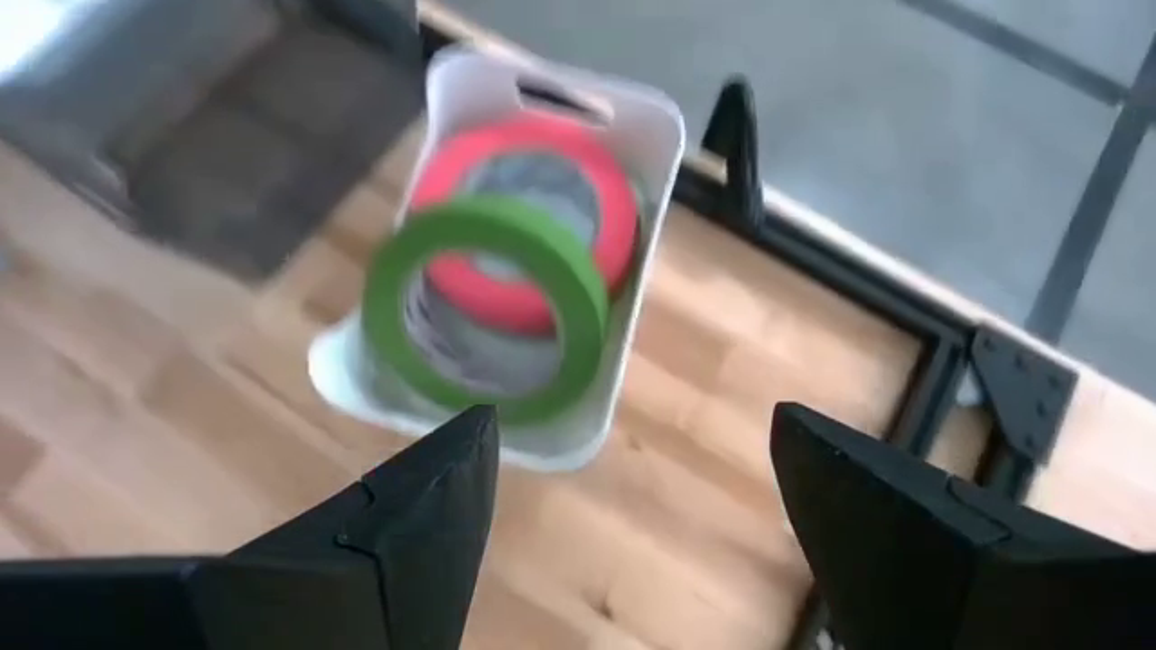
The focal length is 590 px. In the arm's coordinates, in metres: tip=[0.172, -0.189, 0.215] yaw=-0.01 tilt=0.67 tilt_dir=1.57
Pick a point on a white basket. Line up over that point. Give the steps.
White basket: at (472, 83)
Spot straight below the gripper: (610, 486)
Offset right in the image ≈ -0.077 m
Offset up in the image ≈ 0.209 m
Image right, in the arm's axes = (cos(yaw), sin(yaw)) = (cos(-0.01), sin(-0.01)) = (1.000, -0.010)
Image up, in the arm's axes = (-sin(yaw), cos(yaw)) = (0.010, 1.000)
Move = offset right * image right + offset up * image up = -0.077 * (1.000, -0.010) + 0.209 * (0.010, 1.000) = (-0.075, 0.210) m
New position = tip + move = (0.172, -0.189) + (-0.075, 0.210) = (0.097, 0.021) m
Distance to move = sqrt((-0.075)^2 + 0.210^2) = 0.223 m
Lined up already (within 0.02 m)? 0.223 >= 0.02, so no
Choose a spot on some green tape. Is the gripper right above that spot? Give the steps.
Green tape: at (492, 224)
Spot straight below the gripper: (610, 486)
Offset right in the image ≈ -0.054 m
Offset up in the image ≈ 0.104 m
Image right, in the arm's axes = (cos(yaw), sin(yaw)) = (cos(-0.01), sin(-0.01)) = (1.000, -0.010)
Image up, in the arm's axes = (-sin(yaw), cos(yaw)) = (0.010, 1.000)
Move = offset right * image right + offset up * image up = -0.054 * (1.000, -0.010) + 0.104 * (0.010, 1.000) = (-0.053, 0.105) m
New position = tip + move = (0.172, -0.189) + (-0.053, 0.105) = (0.119, -0.084) m
Distance to move = sqrt((-0.053)^2 + 0.105^2) = 0.118 m
Lined up (within 0.02 m)? 0.118 >= 0.02, so no
